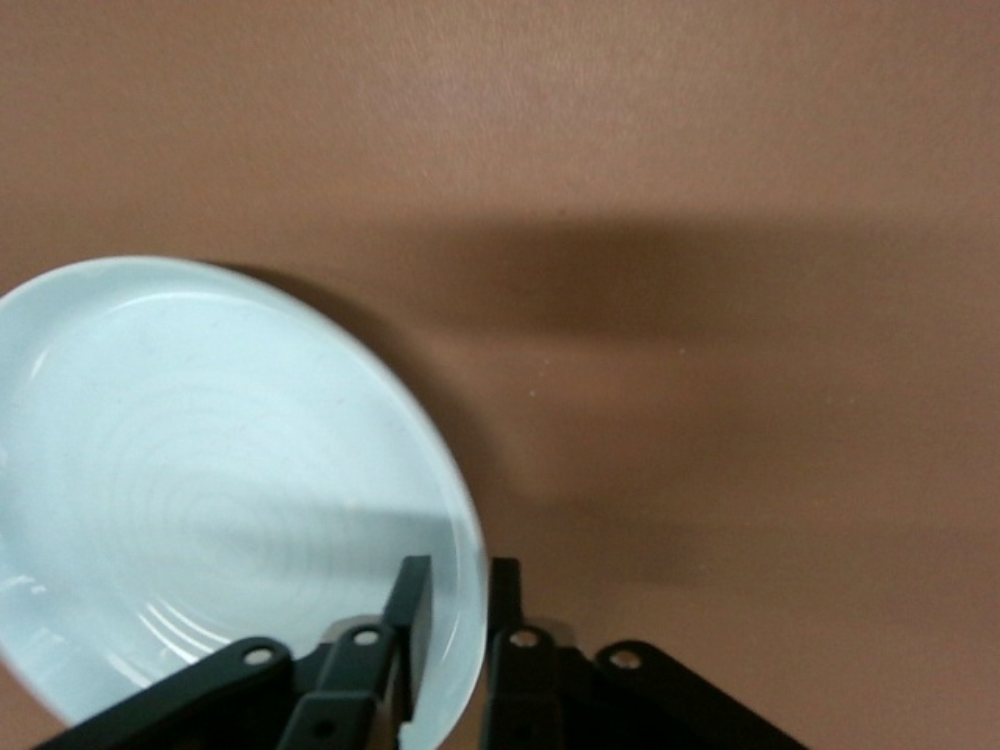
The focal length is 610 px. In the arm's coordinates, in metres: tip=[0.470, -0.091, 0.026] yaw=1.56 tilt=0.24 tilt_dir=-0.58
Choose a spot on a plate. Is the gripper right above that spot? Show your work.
Plate: at (202, 469)
Spot straight below the gripper: (465, 591)
Error right in the picture ≈ -0.080 m
Error up in the picture ≈ 0.027 m
Picture right, in the arm's axes = (cos(yaw), sin(yaw)) = (cos(1.56), sin(1.56)) = (0.011, 1.000)
Picture up, in the arm's axes = (-sin(yaw), cos(yaw)) = (-1.000, 0.011)
Move = error right · picture right + error up · picture up = -0.080 · (0.011, 1.000) + 0.027 · (-1.000, 0.011) = (-0.028, -0.080) m
Goal = tip + move = (0.470, -0.091) + (-0.028, -0.080) = (0.442, -0.171) m
Length of the move = √((-0.028)² + (-0.080)²) = 0.085 m
Lined up (within 0.02 m)? 0.085 ≥ 0.02, so no
